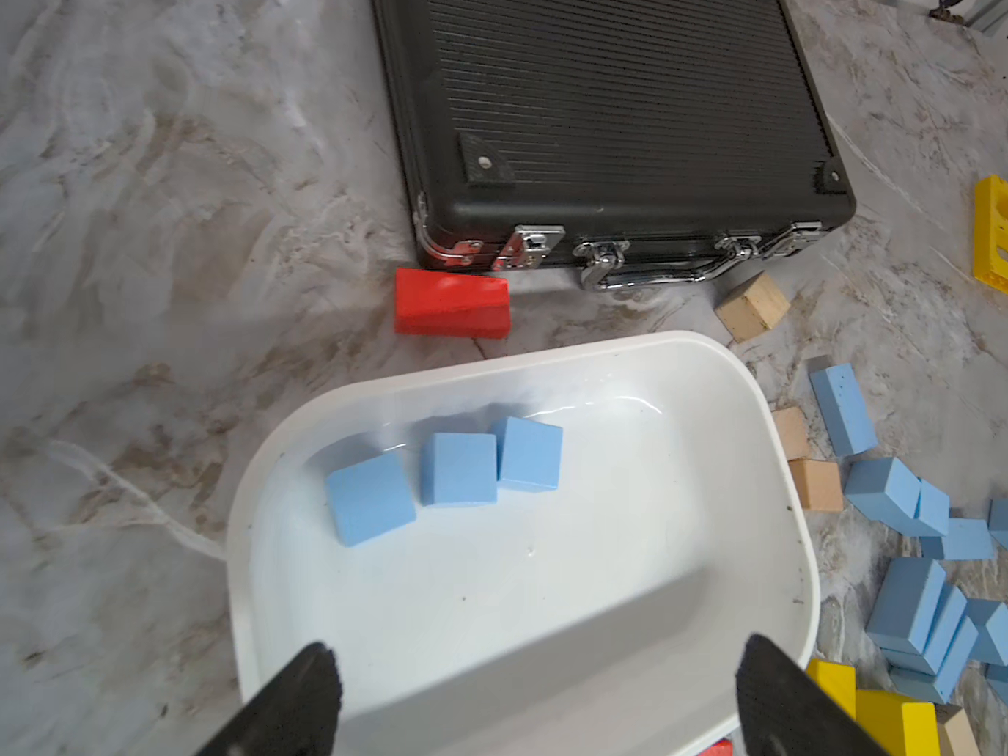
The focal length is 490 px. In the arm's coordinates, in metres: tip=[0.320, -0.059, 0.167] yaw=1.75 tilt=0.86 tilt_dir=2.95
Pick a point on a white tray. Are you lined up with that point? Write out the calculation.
White tray: pixel (534, 630)
Spot straight below the gripper: (414, 595)
Error right in the picture ≈ 0.061 m
Error up in the picture ≈ -0.018 m
Picture right, in the arm's axes = (cos(yaw), sin(yaw)) = (cos(1.75), sin(1.75)) = (-0.178, 0.984)
Picture up, in the arm's axes = (-sin(yaw), cos(yaw)) = (-0.984, -0.178)
Move = error right × picture right + error up × picture up = 0.061 × (-0.178, 0.984) + (-0.018) × (-0.984, -0.178) = (0.007, 0.063) m
Target = tip + move = (0.320, -0.059) + (0.007, 0.063) = (0.327, 0.004) m
Length of the move = √(0.007² + 0.063²) = 0.063 m
Lined up (within 0.02 m)? 0.063 ≥ 0.02, so no
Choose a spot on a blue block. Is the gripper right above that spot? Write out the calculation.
Blue block: pixel (368, 489)
Spot straight below the gripper: (414, 595)
Error right in the picture ≈ -0.026 m
Error up in the picture ≈ 0.041 m
Picture right, in the arm's axes = (cos(yaw), sin(yaw)) = (cos(1.75), sin(1.75)) = (-0.178, 0.984)
Picture up, in the arm's axes = (-sin(yaw), cos(yaw)) = (-0.984, -0.178)
Move = error right × picture right + error up × picture up = -0.026 × (-0.178, 0.984) + 0.041 × (-0.984, -0.178) = (-0.036, -0.033) m
Target = tip + move = (0.320, -0.059) + (-0.036, -0.033) = (0.284, -0.092) m
Length of the move = √((-0.036)² + (-0.033)²) = 0.049 m
Lined up (within 0.02 m)? 0.049 ≥ 0.02, so no
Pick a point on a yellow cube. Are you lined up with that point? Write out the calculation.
Yellow cube: pixel (896, 718)
Spot straight below the gripper: (414, 595)
Error right in the picture ≈ 0.286 m
Error up in the picture ≈ -0.073 m
Picture right, in the arm's axes = (cos(yaw), sin(yaw)) = (cos(1.75), sin(1.75)) = (-0.178, 0.984)
Picture up, in the arm's axes = (-sin(yaw), cos(yaw)) = (-0.984, -0.178)
Move = error right × picture right + error up × picture up = 0.286 × (-0.178, 0.984) + (-0.073) × (-0.984, -0.178) = (0.021, 0.294) m
Target = tip + move = (0.320, -0.059) + (0.021, 0.294) = (0.341, 0.235) m
Length of the move = √(0.021² + 0.294²) = 0.295 m
Lined up (within 0.02 m)? 0.295 ≥ 0.02, so no
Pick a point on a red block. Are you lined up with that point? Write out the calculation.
Red block: pixel (441, 303)
Spot straight below the gripper: (414, 595)
Error right in the picture ≈ 0.002 m
Error up in the picture ≈ 0.131 m
Picture right, in the arm's axes = (cos(yaw), sin(yaw)) = (cos(1.75), sin(1.75)) = (-0.178, 0.984)
Picture up, in the arm's axes = (-sin(yaw), cos(yaw)) = (-0.984, -0.178)
Move = error right × picture right + error up × picture up = 0.002 × (-0.178, 0.984) + 0.131 × (-0.984, -0.178) = (-0.129, -0.021) m
Target = tip + move = (0.320, -0.059) + (-0.129, -0.021) = (0.191, -0.080) m
Length of the move = √((-0.129)² + (-0.021)²) = 0.131 m
Lined up (within 0.02 m)? 0.131 ≥ 0.02, so no
